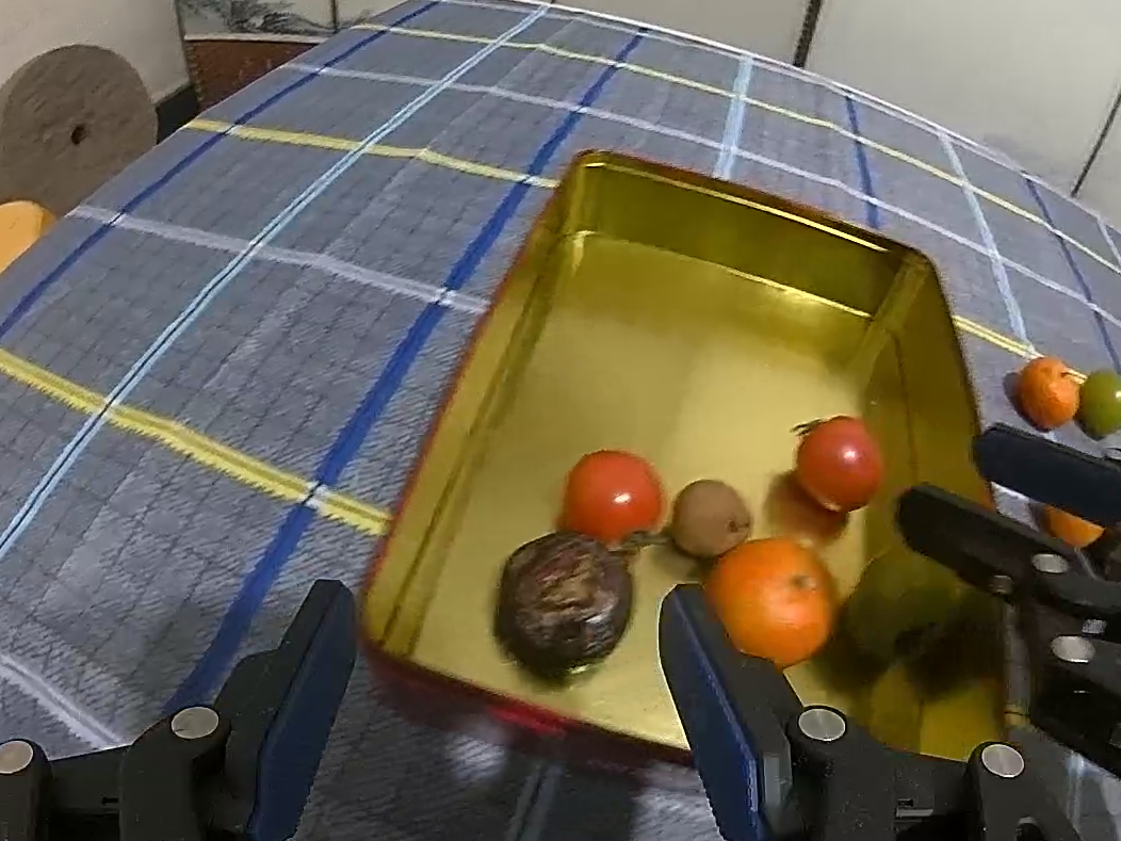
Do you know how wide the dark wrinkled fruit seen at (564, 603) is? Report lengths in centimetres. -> 3.6 cm
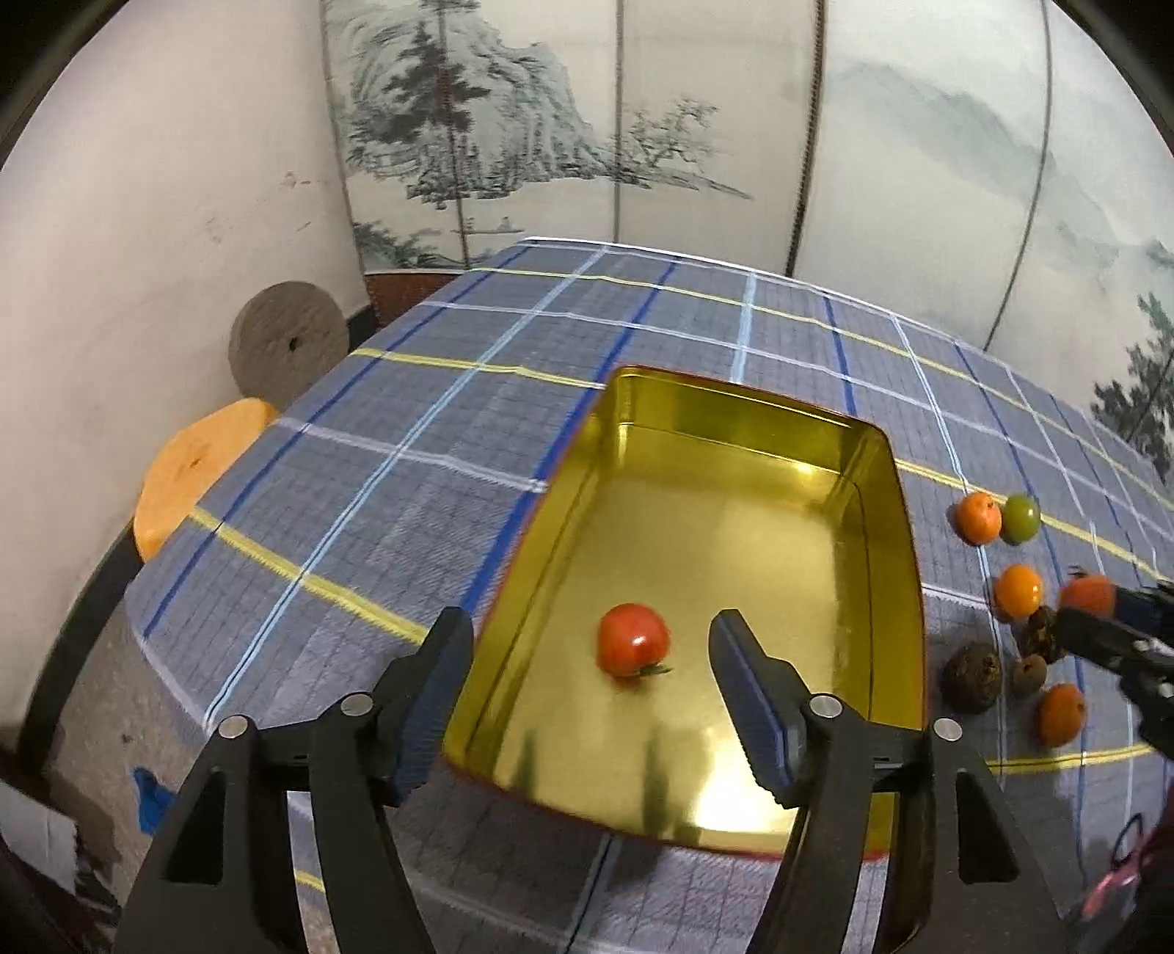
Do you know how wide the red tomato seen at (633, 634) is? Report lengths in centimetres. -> 3.0 cm
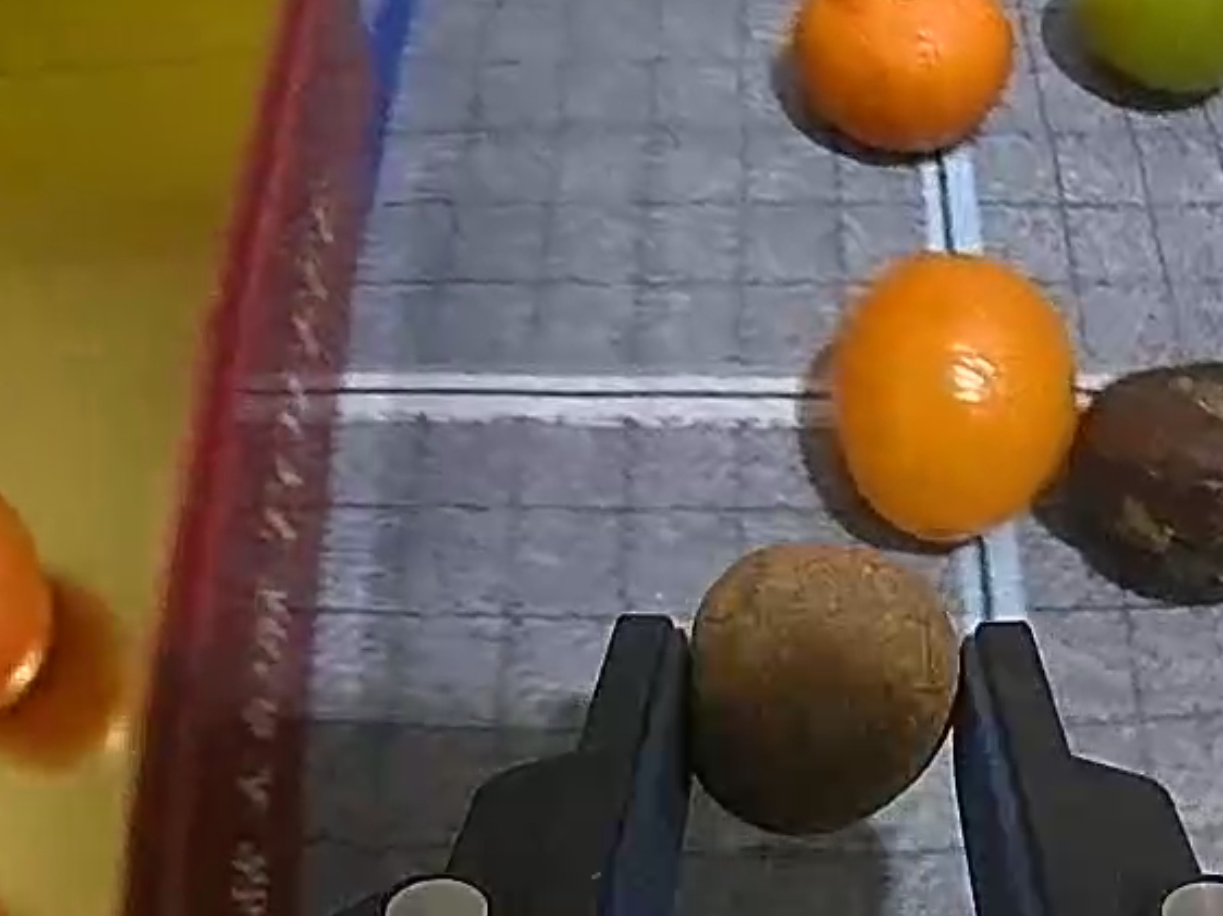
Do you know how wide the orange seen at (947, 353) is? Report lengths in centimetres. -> 3.2 cm
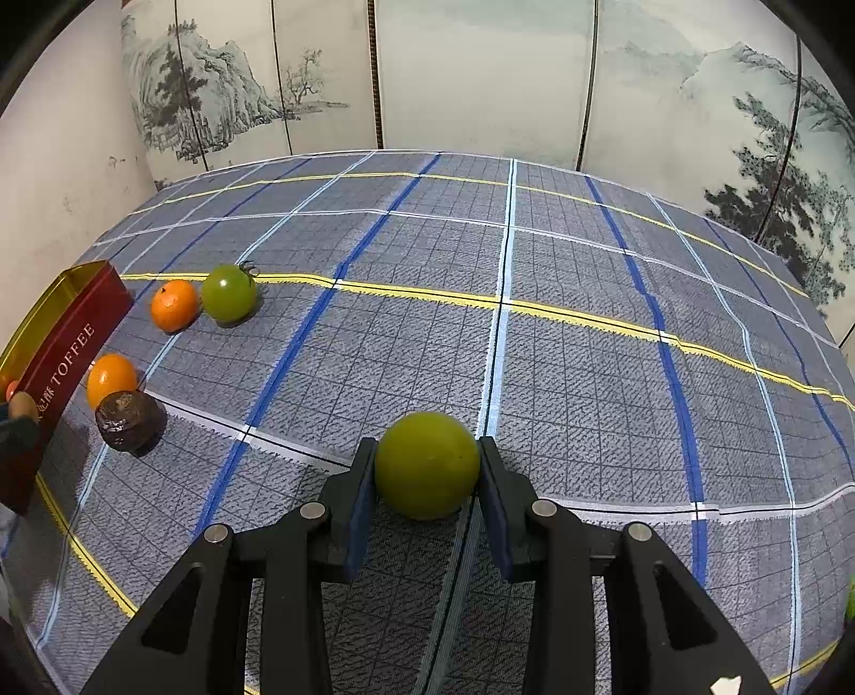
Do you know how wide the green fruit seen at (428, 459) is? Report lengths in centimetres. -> 3.3 cm
